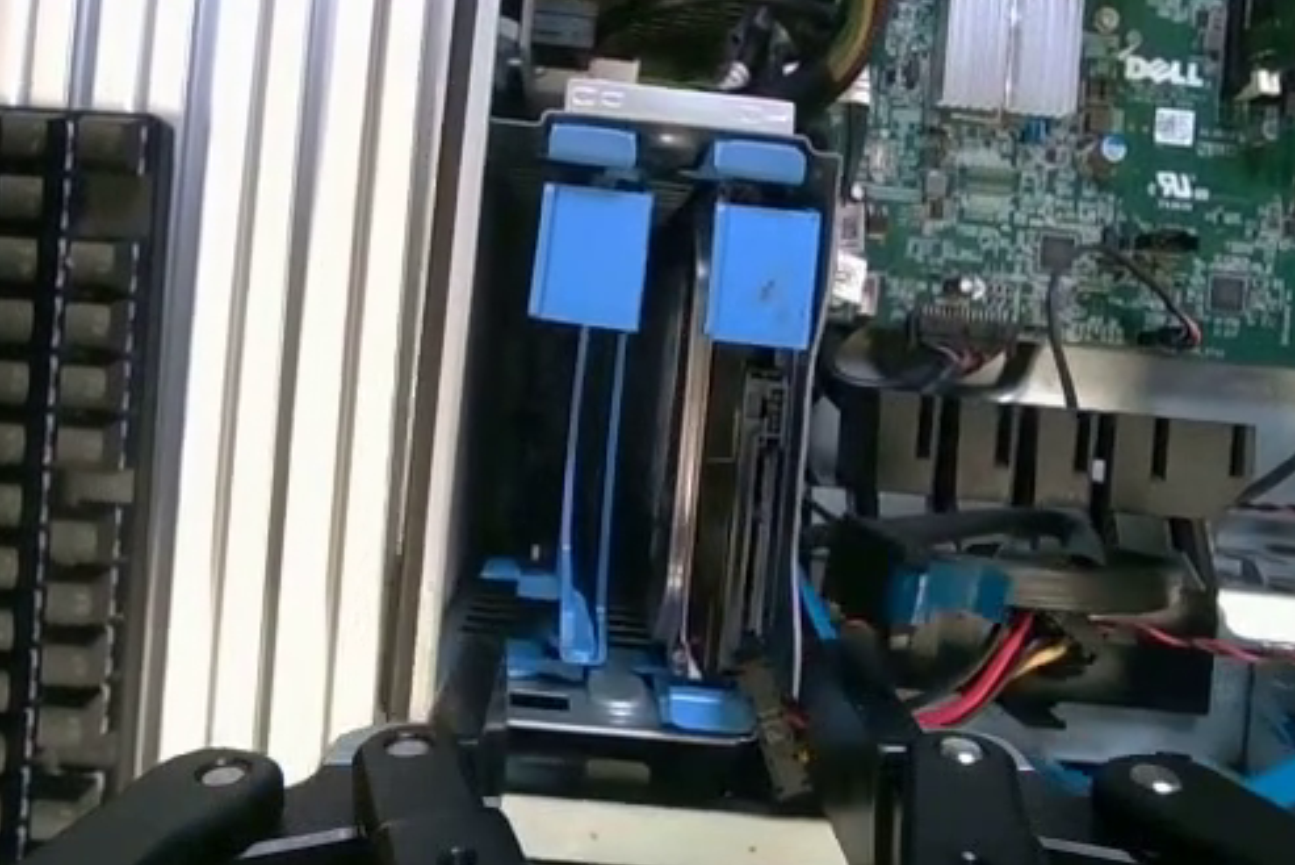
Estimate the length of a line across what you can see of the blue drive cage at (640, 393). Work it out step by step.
Actual size ≈ 12.0 cm
Edge pixels: (608, 738), (666, 126)
Apparent size = √((666 - 608)² + (738 - 126)²) = 615 px
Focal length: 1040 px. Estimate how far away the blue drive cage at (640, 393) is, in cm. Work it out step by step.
Depth = focal length × actual size / apparent size = 1040 × 12.0 / 615 = 20.3 cm
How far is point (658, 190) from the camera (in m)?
0.220
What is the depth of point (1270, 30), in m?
0.324
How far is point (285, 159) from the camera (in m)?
0.359
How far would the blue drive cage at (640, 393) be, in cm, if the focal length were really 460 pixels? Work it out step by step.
Depth = focal length × actual size / apparent size = 460 × 12.0 / 615 = 9.0 cm
